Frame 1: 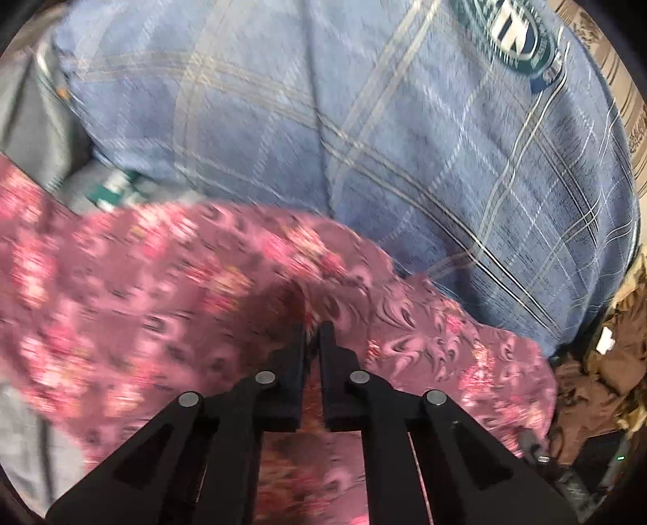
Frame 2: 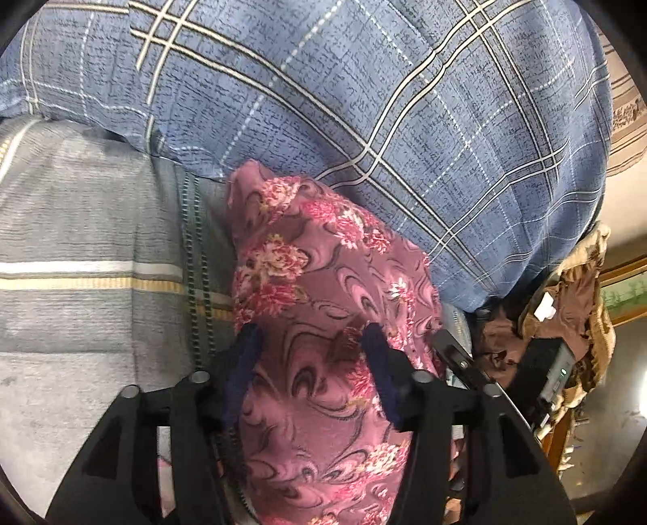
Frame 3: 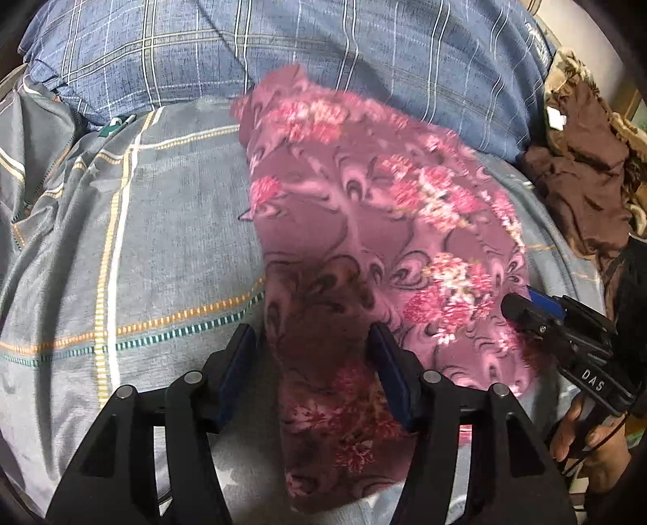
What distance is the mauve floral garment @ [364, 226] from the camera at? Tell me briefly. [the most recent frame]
Estimated at 134 mm.
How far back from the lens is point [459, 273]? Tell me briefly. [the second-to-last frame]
315 mm.
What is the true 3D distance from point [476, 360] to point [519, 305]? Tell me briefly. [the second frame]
Around 164 mm.
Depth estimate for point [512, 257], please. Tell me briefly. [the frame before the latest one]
The camera is 297 mm from point [512, 257].
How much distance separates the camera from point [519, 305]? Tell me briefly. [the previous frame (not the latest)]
That's 409 mm.
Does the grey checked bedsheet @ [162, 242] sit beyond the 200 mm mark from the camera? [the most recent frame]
no
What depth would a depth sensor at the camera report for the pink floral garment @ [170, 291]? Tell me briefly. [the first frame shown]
I'd say 124 mm.
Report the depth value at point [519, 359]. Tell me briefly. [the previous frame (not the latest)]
Close to 344 mm.
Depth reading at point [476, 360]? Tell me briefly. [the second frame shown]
Somewhere near 399 mm.
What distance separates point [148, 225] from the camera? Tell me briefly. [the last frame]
Approximately 153 mm.
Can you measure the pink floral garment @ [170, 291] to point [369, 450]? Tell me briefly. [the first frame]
About 126 mm, straight-line.
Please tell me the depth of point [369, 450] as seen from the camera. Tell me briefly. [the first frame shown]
49 mm or so.
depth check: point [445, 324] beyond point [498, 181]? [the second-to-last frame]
yes
